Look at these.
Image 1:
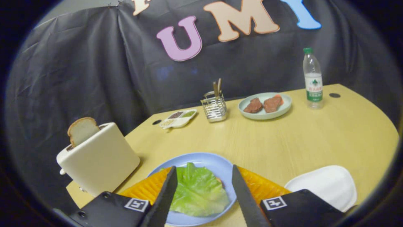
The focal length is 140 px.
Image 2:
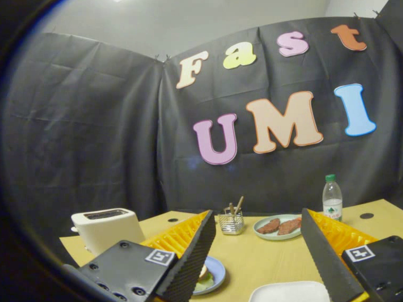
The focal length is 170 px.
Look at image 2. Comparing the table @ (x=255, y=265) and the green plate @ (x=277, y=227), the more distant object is the green plate.
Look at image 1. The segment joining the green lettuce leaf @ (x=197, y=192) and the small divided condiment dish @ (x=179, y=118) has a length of 483 millimeters.
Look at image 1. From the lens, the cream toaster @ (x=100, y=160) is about 259 millimeters away.
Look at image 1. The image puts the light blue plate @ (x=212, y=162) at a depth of 286 millimeters.
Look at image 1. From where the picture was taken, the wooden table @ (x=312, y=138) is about 253 millimeters away.
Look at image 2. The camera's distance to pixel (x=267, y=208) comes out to 873 millimeters.
